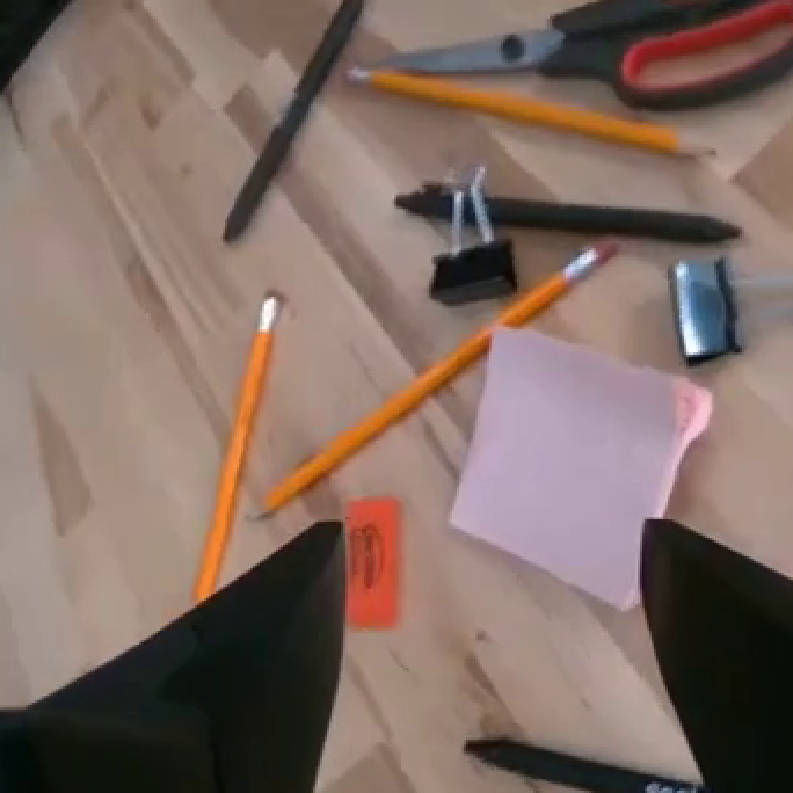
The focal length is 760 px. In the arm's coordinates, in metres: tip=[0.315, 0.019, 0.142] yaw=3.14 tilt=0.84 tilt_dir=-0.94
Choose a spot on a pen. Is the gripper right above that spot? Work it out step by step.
Pen: pixel (594, 777)
Going straight down, the gripper lands at: (738, 594)
Offset right in the picture ≈ -0.048 m
Offset up in the picture ≈ -0.055 m
Picture right, in the arm's axes = (cos(yaw), sin(yaw)) = (cos(3.14), sin(3.14)) = (-1.000, 0.002)
Picture up, in the arm's axes = (-sin(yaw), cos(yaw)) = (-0.002, -1.000)
Move = offset right · picture right + offset up · picture up = -0.048 · (-1.000, 0.002) + (-0.055) · (-0.002, -1.000) = (0.048, 0.055) m
New position = tip + move = (0.315, 0.019) + (0.048, 0.055) = (0.363, 0.074) m
Length of the move = √(0.048² + 0.055²) = 0.073 m
Lined up (within 0.02 m)? 0.073 ≥ 0.02, so no
